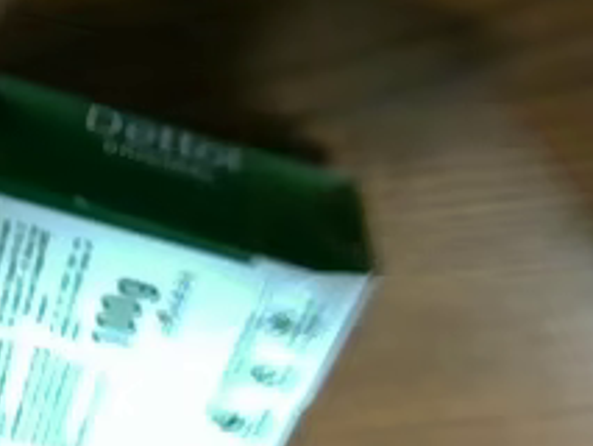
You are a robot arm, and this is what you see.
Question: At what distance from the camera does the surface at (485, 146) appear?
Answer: That's 5.1 inches.

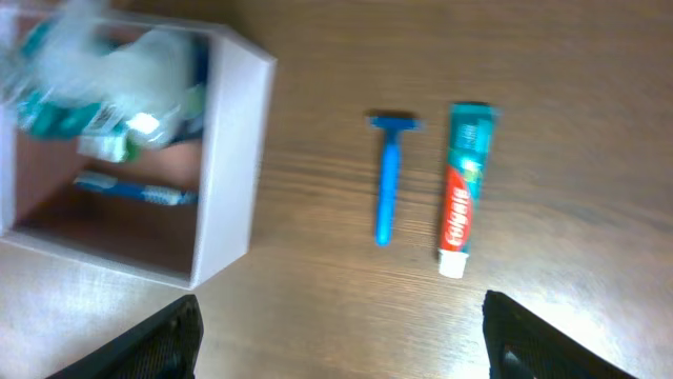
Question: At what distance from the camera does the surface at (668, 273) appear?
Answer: That's 10.8 inches.

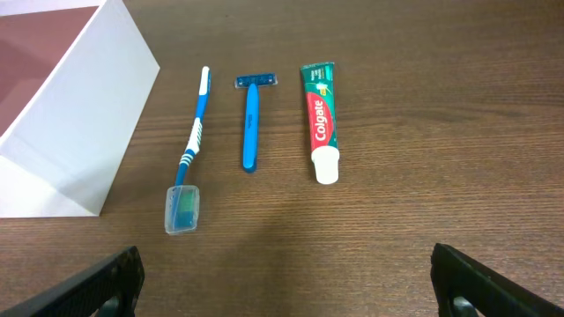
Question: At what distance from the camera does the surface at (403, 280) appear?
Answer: That's 7.1 inches.

